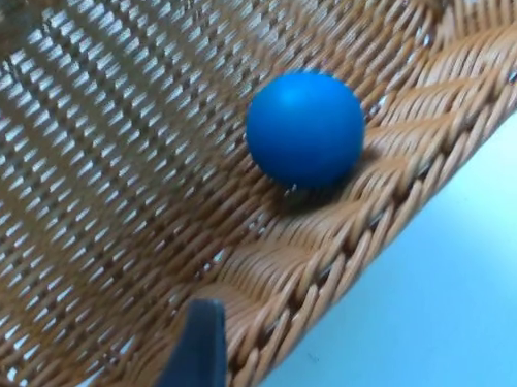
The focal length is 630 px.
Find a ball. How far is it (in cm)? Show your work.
Location: (305, 127)
Edges: (245, 130), (364, 130)
Size in pixels = 364 - 245 = 119 px
Real size ~ 4.6 cm
Distance from the camera = focal length * real size / size in pixels = 630 * 4.6 / 119 = 24.4 cm
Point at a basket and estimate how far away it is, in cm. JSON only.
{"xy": [63, 137], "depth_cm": 26.8}
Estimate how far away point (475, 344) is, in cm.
34.5
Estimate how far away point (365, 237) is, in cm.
20.2
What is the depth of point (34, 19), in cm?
26.4
